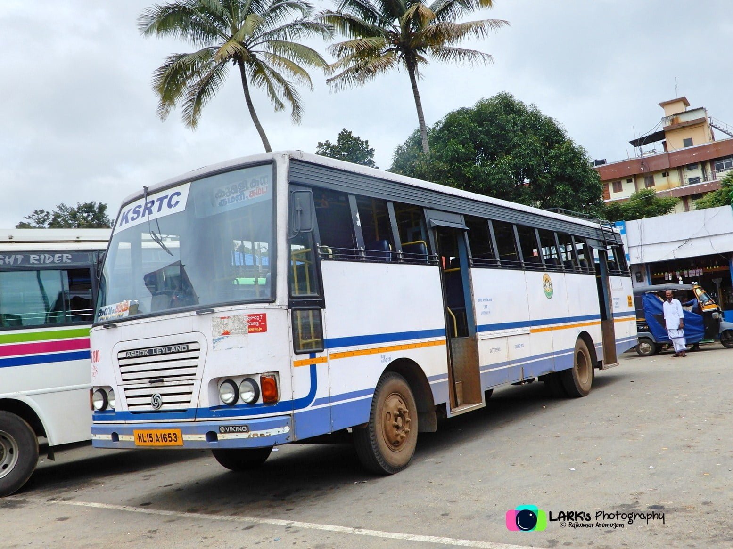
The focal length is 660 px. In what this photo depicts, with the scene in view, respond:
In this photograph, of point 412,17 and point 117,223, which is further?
point 412,17

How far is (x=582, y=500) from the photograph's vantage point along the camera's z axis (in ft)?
17.6

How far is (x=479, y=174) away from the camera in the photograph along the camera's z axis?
22031 mm

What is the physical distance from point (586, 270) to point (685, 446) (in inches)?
242

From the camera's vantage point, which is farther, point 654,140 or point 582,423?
point 654,140

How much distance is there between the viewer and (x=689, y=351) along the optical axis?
1914 centimetres

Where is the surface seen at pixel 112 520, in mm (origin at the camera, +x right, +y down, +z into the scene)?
(-2363, 2295, 6137)

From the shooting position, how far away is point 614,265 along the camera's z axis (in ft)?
46.5

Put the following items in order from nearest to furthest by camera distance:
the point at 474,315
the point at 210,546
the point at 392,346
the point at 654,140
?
the point at 210,546
the point at 392,346
the point at 474,315
the point at 654,140

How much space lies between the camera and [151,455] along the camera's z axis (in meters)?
10.7

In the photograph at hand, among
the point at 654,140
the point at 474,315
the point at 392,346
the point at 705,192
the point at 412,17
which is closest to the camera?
the point at 392,346

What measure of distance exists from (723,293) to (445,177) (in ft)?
42.2

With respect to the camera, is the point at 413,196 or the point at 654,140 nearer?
the point at 413,196

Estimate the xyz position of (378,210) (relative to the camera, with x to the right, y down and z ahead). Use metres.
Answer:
(0.14, -0.70, 7.27)

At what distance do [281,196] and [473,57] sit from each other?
668 inches

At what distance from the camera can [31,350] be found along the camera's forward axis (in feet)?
26.2

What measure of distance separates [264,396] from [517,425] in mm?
5188

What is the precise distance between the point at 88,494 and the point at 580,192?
20.2 meters

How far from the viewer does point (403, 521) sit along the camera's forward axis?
518 centimetres

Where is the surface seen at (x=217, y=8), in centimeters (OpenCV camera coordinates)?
(-401, -716, 1772)

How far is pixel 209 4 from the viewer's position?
1761 centimetres

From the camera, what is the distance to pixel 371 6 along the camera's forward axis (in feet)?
71.2

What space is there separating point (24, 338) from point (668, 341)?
648 inches
